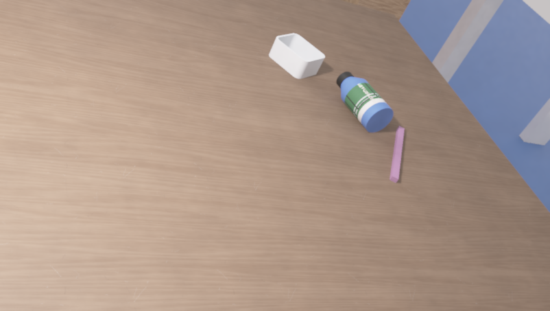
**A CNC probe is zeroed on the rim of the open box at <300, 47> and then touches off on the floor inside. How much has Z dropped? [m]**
Approximately 0.03 m

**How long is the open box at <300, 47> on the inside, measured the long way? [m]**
Approximately 0.07 m

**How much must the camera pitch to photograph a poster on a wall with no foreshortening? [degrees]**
Approximately 35 degrees

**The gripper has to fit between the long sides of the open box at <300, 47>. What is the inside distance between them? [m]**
Approximately 0.06 m

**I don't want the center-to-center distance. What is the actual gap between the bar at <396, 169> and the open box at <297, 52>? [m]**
Approximately 0.17 m

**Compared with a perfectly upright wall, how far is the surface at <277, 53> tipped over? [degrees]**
Approximately 0 degrees

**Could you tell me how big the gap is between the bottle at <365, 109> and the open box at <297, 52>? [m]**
Approximately 0.04 m

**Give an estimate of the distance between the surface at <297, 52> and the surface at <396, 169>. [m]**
Approximately 0.30 m

